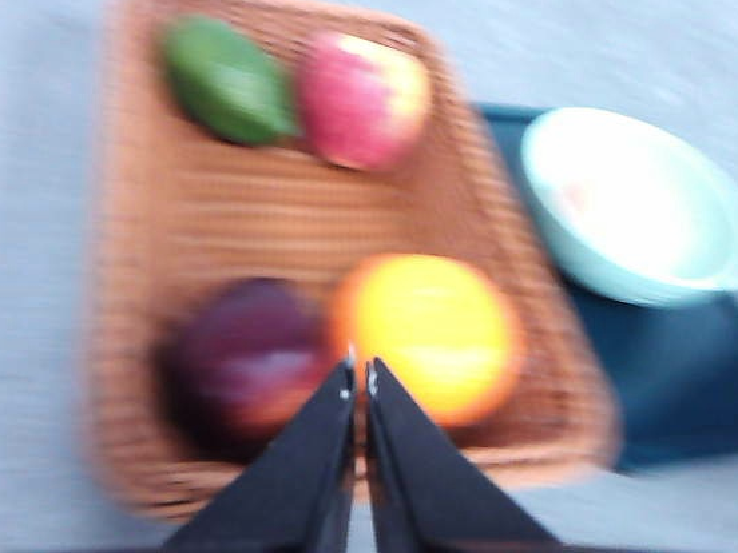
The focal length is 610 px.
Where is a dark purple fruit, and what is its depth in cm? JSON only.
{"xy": [249, 361], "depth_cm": 21.8}
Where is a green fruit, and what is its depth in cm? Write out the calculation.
Pixel: (227, 79)
Endpoints: (163, 35), (292, 134)
Span in pixels = √((292 - 163)² + (134 - 35)²) = 163 px
True span ≈ 9.2 cm
Distance from the camera = focal length × true span / span in pixels = 610 × 9.2 / 163 = 34.4 cm
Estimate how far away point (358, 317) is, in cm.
25.4
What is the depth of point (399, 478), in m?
0.082
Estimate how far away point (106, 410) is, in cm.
20.9
